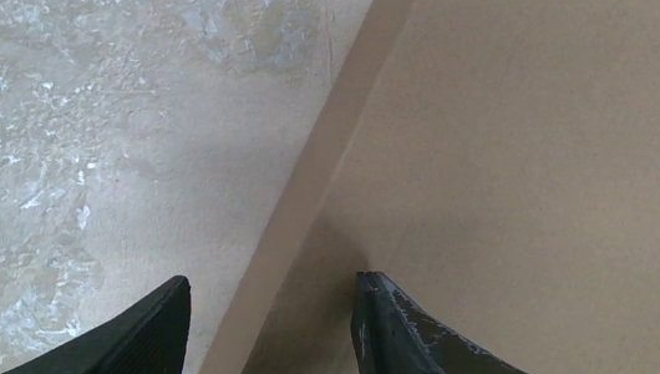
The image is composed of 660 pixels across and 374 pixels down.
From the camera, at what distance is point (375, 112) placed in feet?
0.483

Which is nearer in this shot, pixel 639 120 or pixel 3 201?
pixel 639 120

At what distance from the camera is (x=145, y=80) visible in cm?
19.2

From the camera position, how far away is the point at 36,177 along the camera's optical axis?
0.188 meters

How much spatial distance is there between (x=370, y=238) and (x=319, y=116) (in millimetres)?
71

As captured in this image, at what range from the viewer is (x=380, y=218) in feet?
0.493

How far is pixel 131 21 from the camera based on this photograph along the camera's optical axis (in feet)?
0.620

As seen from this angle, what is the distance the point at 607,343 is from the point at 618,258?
0.089 feet

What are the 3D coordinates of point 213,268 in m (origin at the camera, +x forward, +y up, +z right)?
(0.204, -0.031, -0.045)

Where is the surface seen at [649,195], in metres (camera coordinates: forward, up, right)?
(0.166, -0.003, 0.097)

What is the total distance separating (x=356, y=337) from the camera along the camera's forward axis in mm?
137

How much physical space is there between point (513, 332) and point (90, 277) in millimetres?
149

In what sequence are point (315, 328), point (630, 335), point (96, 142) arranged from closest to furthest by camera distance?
1. point (315, 328)
2. point (630, 335)
3. point (96, 142)

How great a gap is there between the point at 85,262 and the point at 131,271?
0.055ft

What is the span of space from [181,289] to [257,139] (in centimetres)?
8.8

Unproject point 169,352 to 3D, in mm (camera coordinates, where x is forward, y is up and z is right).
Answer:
(112, -35, -34)

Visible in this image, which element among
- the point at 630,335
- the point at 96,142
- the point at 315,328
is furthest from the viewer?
the point at 96,142

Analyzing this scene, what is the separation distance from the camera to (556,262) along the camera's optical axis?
0.163 m

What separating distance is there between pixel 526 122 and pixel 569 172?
0.068ft

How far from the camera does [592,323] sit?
0.548ft

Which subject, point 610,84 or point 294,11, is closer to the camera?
point 610,84

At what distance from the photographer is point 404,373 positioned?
0.283 feet

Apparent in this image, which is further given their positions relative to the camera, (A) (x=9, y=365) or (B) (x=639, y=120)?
(A) (x=9, y=365)
